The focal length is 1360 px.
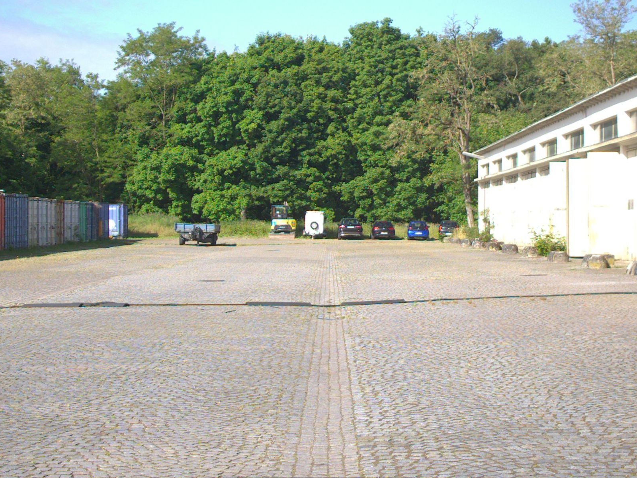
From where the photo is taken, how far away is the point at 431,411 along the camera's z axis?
1116cm

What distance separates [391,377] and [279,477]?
17.6 ft

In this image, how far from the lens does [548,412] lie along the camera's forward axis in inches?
433

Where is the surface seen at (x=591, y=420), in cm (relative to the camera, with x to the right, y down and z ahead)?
(209, 138, 1047)

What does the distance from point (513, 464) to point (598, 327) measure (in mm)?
10864

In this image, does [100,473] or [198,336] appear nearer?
[100,473]

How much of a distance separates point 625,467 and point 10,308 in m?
18.7

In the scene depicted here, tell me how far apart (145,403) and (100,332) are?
7.90m

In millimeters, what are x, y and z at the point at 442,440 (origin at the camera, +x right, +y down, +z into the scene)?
(876, 1413, 9660)

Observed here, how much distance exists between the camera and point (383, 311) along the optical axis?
78.7ft

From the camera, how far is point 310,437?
9.89m

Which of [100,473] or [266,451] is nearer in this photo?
[100,473]

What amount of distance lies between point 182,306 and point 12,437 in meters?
15.7

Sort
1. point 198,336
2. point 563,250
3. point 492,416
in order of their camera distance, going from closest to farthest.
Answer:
point 492,416, point 198,336, point 563,250

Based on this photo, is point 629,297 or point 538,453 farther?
point 629,297

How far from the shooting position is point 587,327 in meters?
19.3

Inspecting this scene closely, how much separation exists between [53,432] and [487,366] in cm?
617

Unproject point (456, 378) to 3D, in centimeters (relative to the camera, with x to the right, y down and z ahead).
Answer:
(137, 138, 1357)

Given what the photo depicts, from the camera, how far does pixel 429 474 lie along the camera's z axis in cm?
844

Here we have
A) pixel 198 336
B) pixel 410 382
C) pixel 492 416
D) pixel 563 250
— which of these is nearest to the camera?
pixel 492 416

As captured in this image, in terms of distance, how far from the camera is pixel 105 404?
11.4 meters

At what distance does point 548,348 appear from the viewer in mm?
16374

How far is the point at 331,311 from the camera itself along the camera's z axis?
2466 cm
